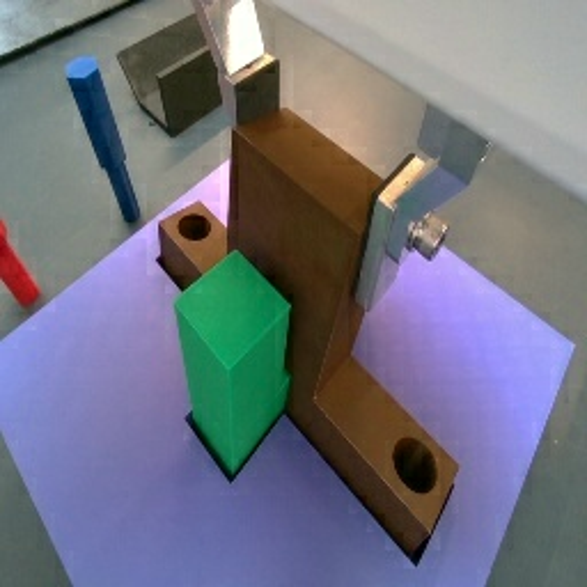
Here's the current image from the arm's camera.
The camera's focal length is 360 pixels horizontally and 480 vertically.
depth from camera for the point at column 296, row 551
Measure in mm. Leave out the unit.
149
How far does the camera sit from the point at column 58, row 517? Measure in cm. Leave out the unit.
15.3
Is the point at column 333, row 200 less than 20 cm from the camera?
Yes.
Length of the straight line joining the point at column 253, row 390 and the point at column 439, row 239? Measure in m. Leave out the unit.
0.078
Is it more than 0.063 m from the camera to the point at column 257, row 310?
Yes.
